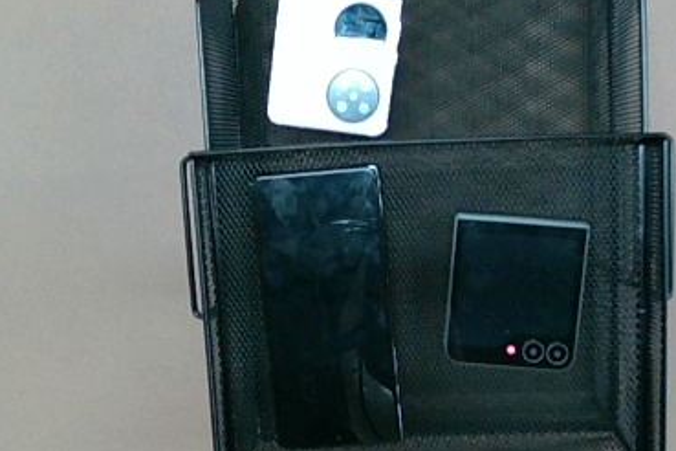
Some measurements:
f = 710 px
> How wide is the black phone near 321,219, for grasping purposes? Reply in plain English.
Around 7.2cm across.
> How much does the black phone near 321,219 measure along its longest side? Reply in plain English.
About 16.2cm.
